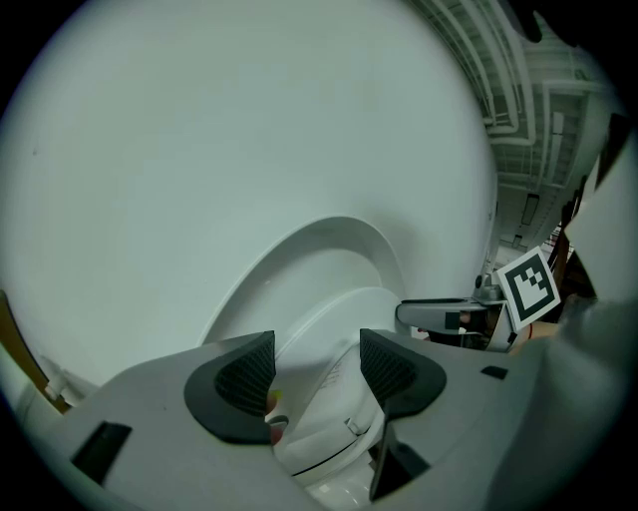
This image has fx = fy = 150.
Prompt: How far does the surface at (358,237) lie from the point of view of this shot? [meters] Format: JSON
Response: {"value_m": 0.213}

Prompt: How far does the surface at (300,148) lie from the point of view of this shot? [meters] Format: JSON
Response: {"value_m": 0.202}

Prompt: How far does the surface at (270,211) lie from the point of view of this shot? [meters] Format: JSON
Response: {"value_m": 0.187}

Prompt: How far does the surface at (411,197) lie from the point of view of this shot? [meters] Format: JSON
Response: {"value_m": 0.344}

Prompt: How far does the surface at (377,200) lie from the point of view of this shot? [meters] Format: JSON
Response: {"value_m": 0.294}

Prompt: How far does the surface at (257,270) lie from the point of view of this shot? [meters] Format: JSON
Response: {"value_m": 0.135}

